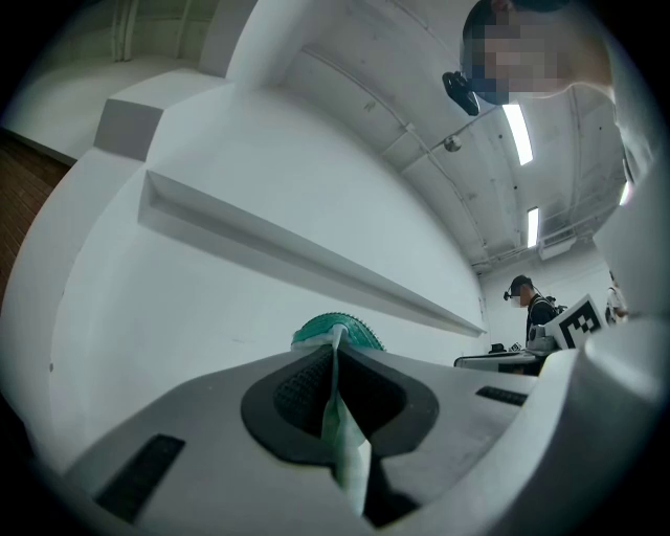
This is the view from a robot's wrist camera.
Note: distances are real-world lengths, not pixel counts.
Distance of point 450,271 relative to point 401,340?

approx 1406 millimeters

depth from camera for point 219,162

It's 512 millimeters away.

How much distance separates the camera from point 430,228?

Looks like 1823 millimeters.

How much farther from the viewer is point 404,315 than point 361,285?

Around 181 millimeters, I think.

